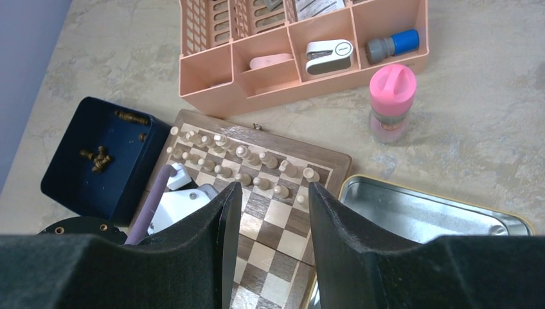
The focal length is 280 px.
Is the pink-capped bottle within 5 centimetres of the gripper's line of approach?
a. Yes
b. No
b
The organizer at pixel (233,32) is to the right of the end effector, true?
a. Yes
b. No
b
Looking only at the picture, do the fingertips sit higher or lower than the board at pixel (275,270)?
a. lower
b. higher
b
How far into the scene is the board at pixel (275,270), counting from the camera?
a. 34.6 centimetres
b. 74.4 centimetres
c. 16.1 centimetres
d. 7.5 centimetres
a
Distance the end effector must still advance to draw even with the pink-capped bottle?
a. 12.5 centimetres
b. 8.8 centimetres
a
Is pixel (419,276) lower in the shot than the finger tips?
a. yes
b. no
a
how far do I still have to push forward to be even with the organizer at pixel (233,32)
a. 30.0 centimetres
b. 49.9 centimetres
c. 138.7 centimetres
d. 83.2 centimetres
a
